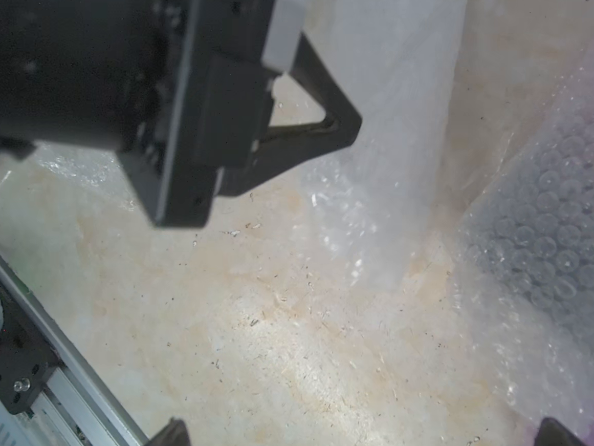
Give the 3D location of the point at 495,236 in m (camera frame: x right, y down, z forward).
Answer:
(0.106, 0.007, 0.167)

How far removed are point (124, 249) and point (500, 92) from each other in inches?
14.39

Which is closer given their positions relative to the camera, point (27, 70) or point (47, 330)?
point (27, 70)

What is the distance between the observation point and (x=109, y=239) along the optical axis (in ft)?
1.265

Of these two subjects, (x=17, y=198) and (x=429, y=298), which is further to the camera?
(x=17, y=198)

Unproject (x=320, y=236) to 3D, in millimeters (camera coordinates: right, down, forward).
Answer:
(22, 11, 291)

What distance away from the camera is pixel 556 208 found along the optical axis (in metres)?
0.148

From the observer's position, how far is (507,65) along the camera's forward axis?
9.29 inches

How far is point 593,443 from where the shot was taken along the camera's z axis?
0.139 m

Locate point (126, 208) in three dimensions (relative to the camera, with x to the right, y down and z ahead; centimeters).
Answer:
(-16.2, -1.3, 37.9)

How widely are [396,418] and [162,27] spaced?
0.883ft

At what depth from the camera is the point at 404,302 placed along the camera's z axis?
258 millimetres

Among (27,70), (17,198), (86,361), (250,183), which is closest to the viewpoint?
(27,70)

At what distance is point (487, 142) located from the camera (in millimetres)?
239

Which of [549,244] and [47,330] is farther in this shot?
[47,330]

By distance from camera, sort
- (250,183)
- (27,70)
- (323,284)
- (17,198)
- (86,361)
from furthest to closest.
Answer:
(17,198)
(86,361)
(323,284)
(250,183)
(27,70)

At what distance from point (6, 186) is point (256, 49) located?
1.535 feet

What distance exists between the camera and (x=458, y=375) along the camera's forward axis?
0.782ft

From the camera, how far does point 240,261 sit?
0.322 meters

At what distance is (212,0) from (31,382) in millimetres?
432

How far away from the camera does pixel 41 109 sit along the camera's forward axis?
0.312ft

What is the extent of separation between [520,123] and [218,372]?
315mm
